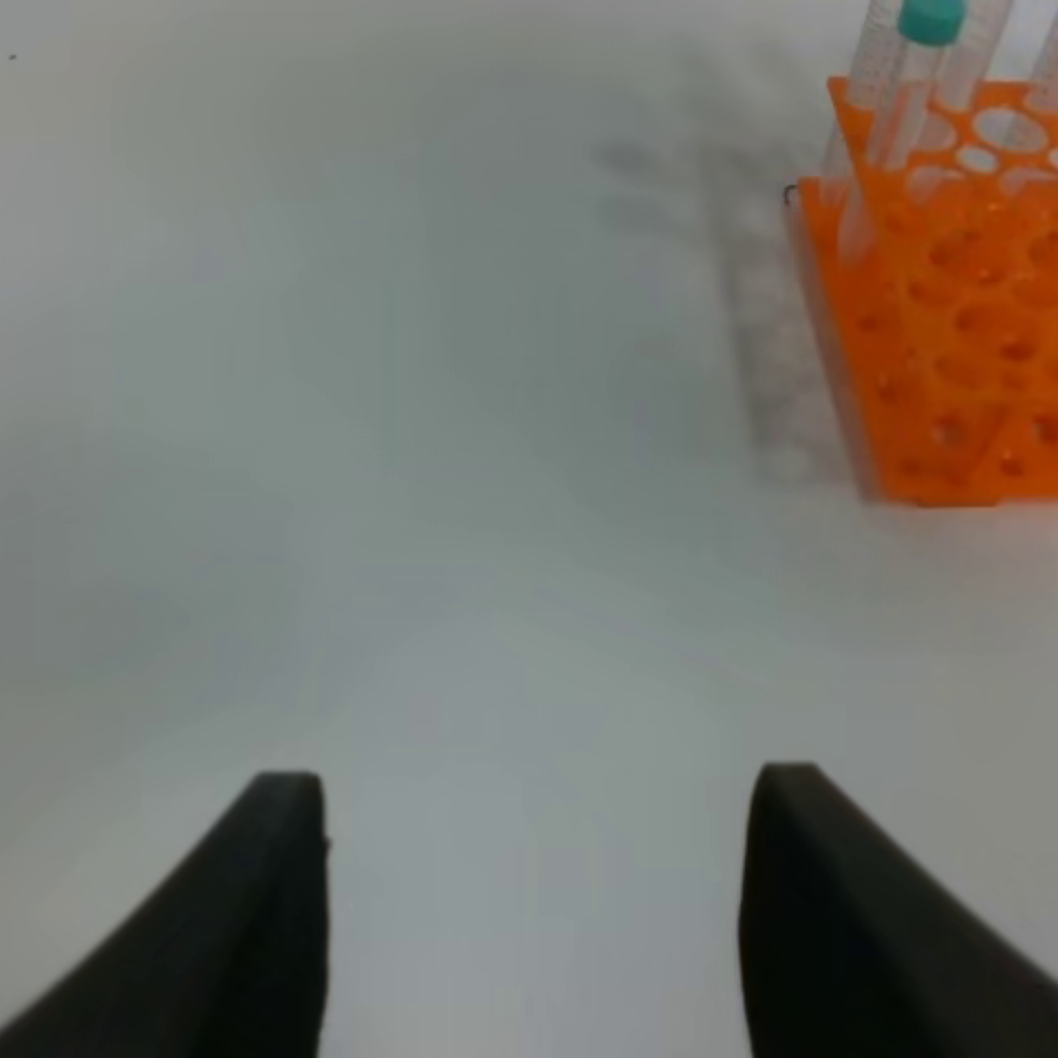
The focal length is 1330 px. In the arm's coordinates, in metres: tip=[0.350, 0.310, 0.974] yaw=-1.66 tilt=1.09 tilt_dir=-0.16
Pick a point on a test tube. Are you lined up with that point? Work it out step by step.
Test tube: at (970, 56)
Where the gripper would land if it went straight down: below the image
Gap right in the image ≈ 0.154 m
Gap up in the image ≈ 0.317 m
Image right, in the arm's axes = (cos(yaw), sin(yaw)) = (cos(-1.66), sin(-1.66)) = (-0.089, -0.996)
Image up, in the arm's axes = (-sin(yaw), cos(yaw)) = (0.996, -0.089)
Move = gap right × image right + gap up × image up = 0.154 × (-0.089, -0.996) + 0.317 × (0.996, -0.089) = (0.302, -0.182) m
Target = tip + move = (0.350, 0.310) + (0.302, -0.182) = (0.652, 0.128) m
Distance to move = √(0.302² + (-0.182)²) = 0.353 m
Lined up (within 0.02 m)? 0.353 ≥ 0.02, so no
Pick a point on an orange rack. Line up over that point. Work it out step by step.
Orange rack: at (1015, 320)
Where the gripper would land if it went straight down: below the image
Gap right in the image ≈ 0.164 m
Gap up in the image ≈ 0.241 m
Image right, in the arm's axes = (cos(yaw), sin(yaw)) = (cos(-1.66), sin(-1.66)) = (-0.089, -0.996)
Image up, in the arm's axes = (-sin(yaw), cos(yaw)) = (0.996, -0.089)
Move = gap right × image right + gap up × image up = 0.164 × (-0.089, -0.996) + 0.241 × (0.996, -0.089) = (0.225, -0.185) m
Target = tip + move = (0.350, 0.310) + (0.225, -0.185) = (0.575, 0.125) m
Distance to move = √(0.225² + (-0.185)²) = 0.291 m
Lined up already (within 0.02 m)? 0.291 ≥ 0.02, so no
